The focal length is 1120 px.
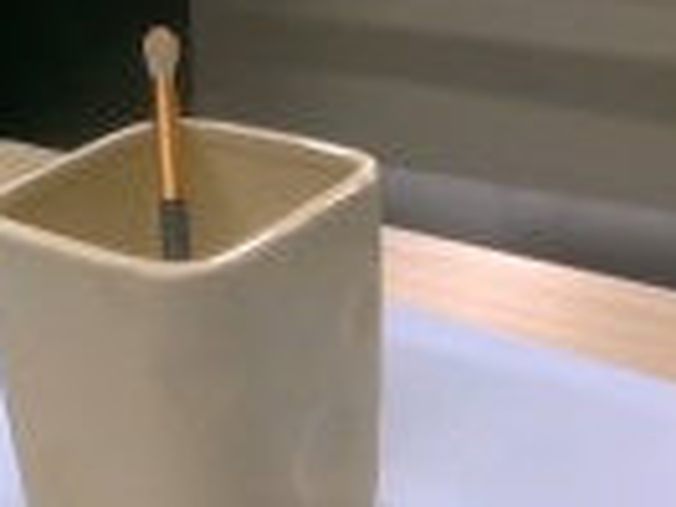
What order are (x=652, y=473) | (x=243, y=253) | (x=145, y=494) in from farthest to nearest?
(x=652, y=473)
(x=145, y=494)
(x=243, y=253)

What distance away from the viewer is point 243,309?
244mm

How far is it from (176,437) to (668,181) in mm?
1374

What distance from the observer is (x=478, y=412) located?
380 mm

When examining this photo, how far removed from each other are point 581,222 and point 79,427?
163.9cm

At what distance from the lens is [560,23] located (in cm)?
153.6

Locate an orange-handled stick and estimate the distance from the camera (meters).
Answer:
[166,140], 0.311 meters

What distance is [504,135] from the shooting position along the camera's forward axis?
163.3 cm

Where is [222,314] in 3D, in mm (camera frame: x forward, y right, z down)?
(241, -25, 13)

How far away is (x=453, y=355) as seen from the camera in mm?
414

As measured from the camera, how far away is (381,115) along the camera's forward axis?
1.723 meters

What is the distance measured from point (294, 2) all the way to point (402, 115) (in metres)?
0.235

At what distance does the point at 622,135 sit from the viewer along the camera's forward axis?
1551 mm

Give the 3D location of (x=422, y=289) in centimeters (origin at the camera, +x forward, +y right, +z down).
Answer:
(50.5, 3.5, 1.7)

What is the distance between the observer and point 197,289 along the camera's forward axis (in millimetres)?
236

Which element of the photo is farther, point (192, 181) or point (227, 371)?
point (192, 181)

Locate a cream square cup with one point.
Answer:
(192, 371)

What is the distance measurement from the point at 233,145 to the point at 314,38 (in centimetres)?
145.1

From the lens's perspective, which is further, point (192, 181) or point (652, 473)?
point (652, 473)
